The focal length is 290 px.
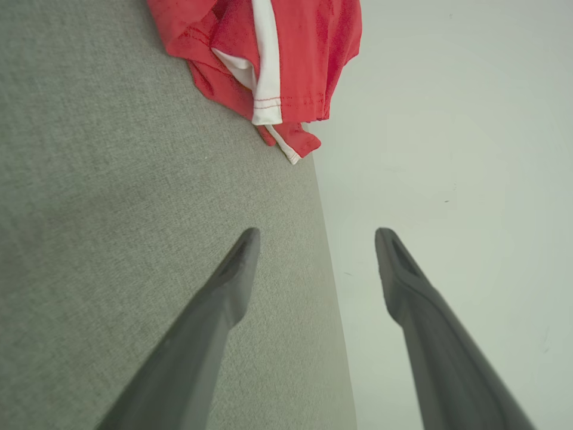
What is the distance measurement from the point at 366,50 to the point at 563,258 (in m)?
0.59

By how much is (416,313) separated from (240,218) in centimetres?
15.9

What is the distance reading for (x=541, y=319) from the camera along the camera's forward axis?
629 millimetres

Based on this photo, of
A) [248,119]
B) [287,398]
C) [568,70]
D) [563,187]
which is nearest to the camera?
[248,119]

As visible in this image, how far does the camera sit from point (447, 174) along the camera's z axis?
0.56m

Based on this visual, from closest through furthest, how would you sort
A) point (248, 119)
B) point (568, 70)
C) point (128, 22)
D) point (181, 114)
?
1. point (128, 22)
2. point (181, 114)
3. point (248, 119)
4. point (568, 70)

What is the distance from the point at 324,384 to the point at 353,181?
0.39 m

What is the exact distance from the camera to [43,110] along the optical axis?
0.11m

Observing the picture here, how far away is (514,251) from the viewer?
58.6cm

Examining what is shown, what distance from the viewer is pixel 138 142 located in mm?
146

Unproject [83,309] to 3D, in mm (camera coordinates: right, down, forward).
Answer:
(-83, 39, 128)

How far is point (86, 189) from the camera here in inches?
5.00

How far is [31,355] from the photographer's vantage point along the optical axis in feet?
0.37

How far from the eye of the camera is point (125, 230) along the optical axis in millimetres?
141

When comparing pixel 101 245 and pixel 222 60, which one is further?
pixel 222 60

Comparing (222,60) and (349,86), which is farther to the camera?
(349,86)

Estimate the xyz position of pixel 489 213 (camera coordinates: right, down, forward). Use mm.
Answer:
(419, -2, 569)

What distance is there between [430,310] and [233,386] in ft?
0.59

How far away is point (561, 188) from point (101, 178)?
720 millimetres

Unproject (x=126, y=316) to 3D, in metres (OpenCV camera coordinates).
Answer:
(-0.074, 0.047, 0.143)

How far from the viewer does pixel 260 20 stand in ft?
0.55

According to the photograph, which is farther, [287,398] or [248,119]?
[287,398]

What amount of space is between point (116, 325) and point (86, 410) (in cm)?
3.5
